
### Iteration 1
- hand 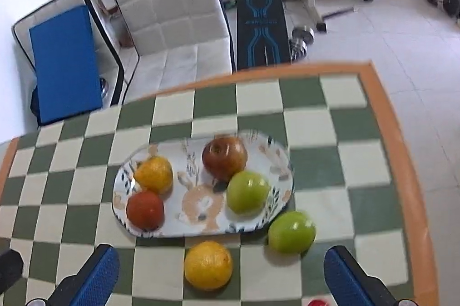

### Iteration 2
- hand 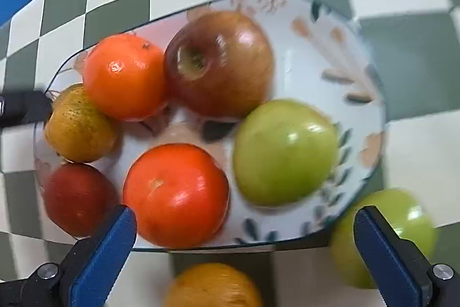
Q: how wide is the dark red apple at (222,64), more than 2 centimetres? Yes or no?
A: Yes
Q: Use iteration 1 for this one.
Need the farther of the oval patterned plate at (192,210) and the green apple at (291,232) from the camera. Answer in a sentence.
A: In terms of distance to the camera, between the oval patterned plate at (192,210) and the green apple at (291,232) the larger belongs to the oval patterned plate.
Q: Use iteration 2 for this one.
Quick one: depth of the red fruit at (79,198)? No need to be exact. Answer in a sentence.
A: The estimated depth of the red fruit at (79,198) from the camera is 17 centimetres.
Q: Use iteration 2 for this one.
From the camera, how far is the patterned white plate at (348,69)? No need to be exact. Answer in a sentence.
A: The distance between the lens and the patterned white plate at (348,69) is 17 centimetres.
